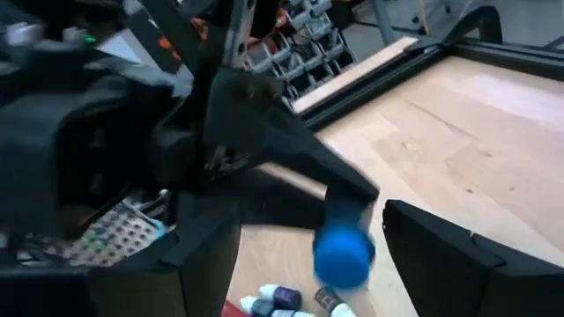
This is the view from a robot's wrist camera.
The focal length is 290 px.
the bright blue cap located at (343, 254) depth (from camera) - 3 in.
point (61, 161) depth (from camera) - 3 in.
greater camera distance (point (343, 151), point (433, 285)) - Point (343, 151).
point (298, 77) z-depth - 84 in.
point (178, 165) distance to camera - 5 in.
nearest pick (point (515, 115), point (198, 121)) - Point (198, 121).
